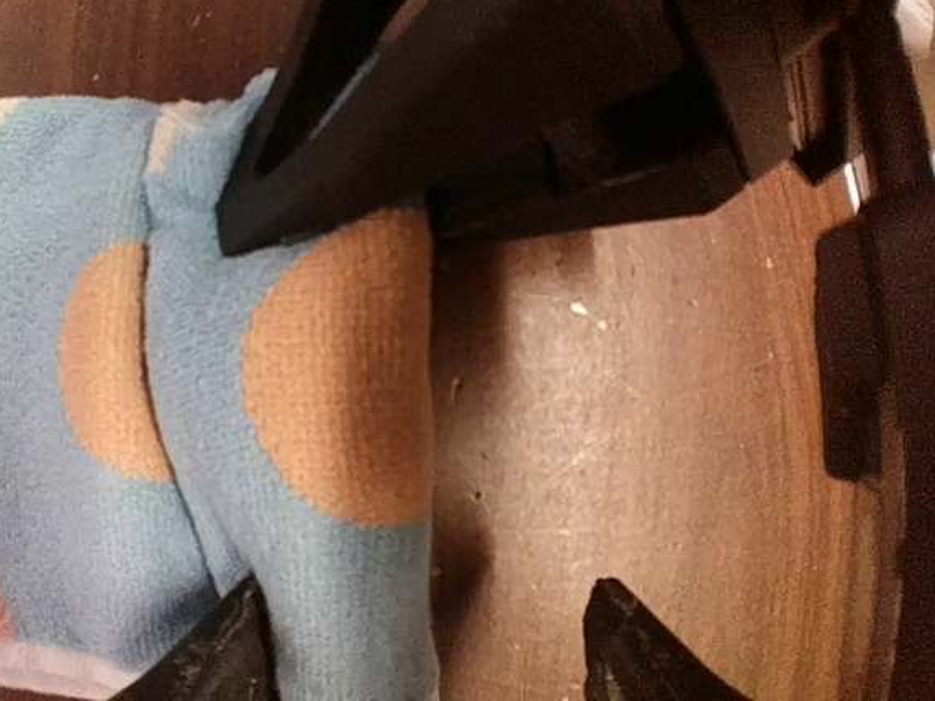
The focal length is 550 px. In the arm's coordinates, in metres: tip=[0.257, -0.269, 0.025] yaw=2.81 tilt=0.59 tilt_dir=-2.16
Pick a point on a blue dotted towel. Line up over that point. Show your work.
Blue dotted towel: pixel (35, 374)
Spot straight below the gripper: (431, 610)
Gap right in the image ≈ -0.078 m
Gap up in the image ≈ 0.041 m
Image right, in the arm's axes = (cos(yaw), sin(yaw)) = (cos(2.81), sin(2.81)) = (-0.946, 0.326)
Image up, in the arm's axes = (-sin(yaw), cos(yaw)) = (-0.326, -0.946)
Move = gap right * image right + gap up * image up = -0.078 * (-0.946, 0.326) + 0.041 * (-0.326, -0.946) = (0.060, -0.064) m
New position = tip + move = (0.257, -0.269) + (0.060, -0.064) = (0.317, -0.333) m
Length of the move = sqrt(0.060^2 + (-0.064)^2) = 0.088 m
Lined up to begin with (within 0.02 m)? 0.088 >= 0.02, so no
